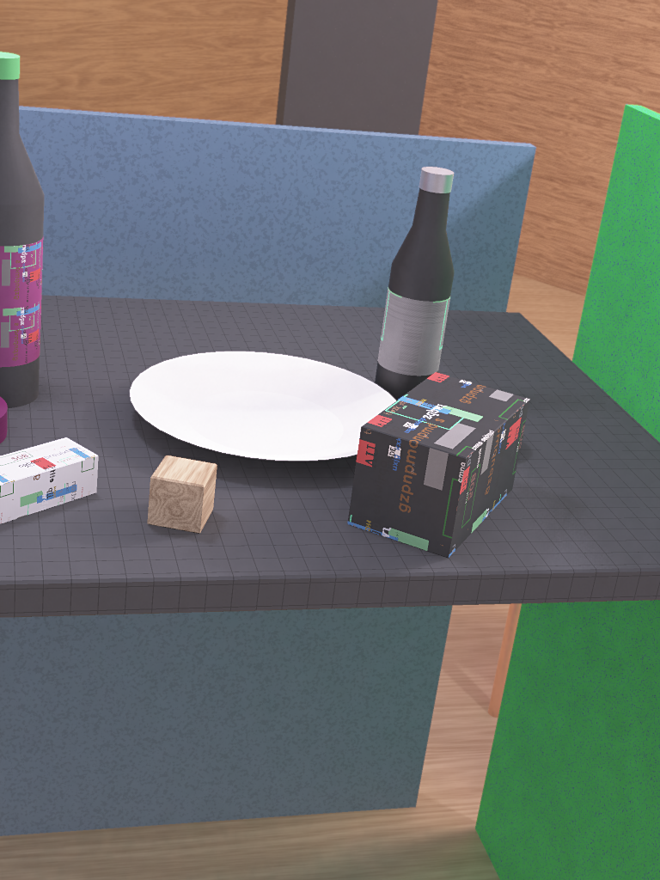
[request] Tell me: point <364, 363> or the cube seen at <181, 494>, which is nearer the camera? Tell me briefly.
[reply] the cube seen at <181, 494>
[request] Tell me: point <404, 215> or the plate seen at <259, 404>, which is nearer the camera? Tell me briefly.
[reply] the plate seen at <259, 404>
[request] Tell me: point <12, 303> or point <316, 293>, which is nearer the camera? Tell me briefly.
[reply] point <12, 303>
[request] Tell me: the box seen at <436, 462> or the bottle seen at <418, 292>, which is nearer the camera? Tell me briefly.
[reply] the box
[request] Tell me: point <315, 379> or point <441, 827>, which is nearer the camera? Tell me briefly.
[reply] point <315, 379>
